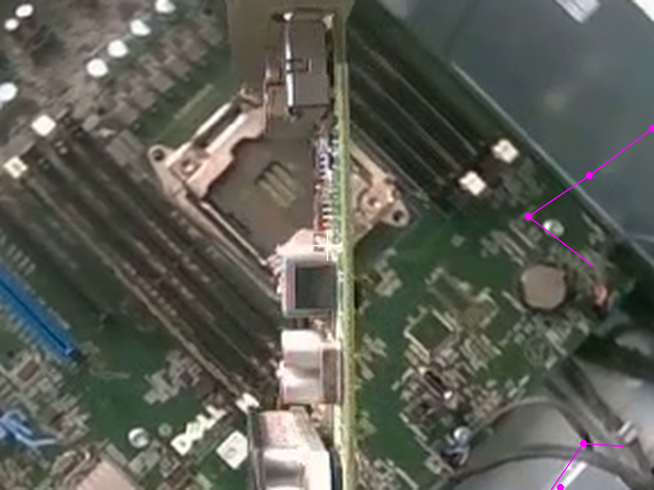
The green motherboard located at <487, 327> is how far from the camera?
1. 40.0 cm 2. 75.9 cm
1
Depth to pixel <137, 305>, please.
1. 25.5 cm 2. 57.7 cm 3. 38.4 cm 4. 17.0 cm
3
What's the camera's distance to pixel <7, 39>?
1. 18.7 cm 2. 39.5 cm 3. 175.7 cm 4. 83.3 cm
2
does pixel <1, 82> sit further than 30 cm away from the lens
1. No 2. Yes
2
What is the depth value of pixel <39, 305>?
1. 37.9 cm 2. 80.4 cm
1
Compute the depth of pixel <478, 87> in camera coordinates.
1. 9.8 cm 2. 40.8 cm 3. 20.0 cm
2
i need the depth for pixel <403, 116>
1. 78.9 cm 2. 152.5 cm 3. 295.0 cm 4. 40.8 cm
4
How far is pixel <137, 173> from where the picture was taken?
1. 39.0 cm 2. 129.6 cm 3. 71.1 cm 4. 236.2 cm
1
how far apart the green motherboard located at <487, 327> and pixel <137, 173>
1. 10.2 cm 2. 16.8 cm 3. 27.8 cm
2
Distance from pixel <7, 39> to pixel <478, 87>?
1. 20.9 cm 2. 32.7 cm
1
